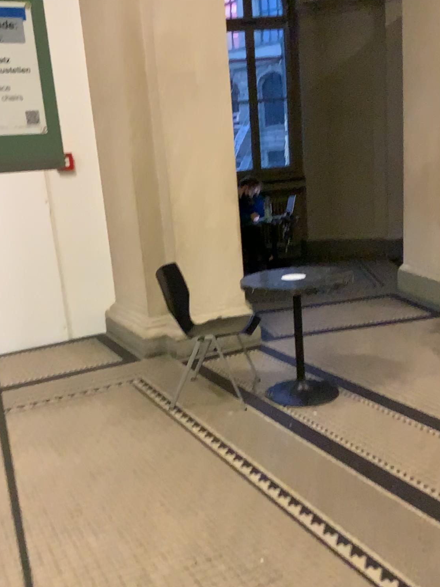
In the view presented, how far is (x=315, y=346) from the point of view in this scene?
4.53 metres

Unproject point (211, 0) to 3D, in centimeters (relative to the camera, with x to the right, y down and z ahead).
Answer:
(-6, -202, 439)

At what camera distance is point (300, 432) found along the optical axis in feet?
10.5

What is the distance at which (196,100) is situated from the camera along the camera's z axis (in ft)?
14.7

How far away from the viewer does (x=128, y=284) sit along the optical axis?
16.2ft

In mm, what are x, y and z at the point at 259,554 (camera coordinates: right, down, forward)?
(140, 937, 2242)

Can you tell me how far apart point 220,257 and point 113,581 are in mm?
2921

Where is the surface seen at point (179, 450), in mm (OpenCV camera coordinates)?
(-203, 779, 3102)

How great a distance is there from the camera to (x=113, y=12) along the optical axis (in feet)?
14.1

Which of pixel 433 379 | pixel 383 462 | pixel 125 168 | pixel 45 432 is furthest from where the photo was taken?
pixel 125 168

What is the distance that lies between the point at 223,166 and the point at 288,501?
277cm

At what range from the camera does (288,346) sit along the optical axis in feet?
15.0

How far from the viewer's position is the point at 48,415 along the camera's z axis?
367 centimetres

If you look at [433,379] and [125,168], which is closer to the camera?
[433,379]

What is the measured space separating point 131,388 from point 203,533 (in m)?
1.73

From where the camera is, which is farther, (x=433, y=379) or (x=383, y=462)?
(x=433, y=379)

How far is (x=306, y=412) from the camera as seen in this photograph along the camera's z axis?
344 centimetres

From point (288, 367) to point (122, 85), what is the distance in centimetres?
228

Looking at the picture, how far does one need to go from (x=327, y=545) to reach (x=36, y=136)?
170 centimetres

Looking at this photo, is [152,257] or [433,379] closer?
[433,379]

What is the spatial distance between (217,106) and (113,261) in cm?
142

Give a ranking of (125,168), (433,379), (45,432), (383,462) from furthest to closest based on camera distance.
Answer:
(125,168), (433,379), (45,432), (383,462)

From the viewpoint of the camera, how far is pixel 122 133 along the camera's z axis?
4546 millimetres
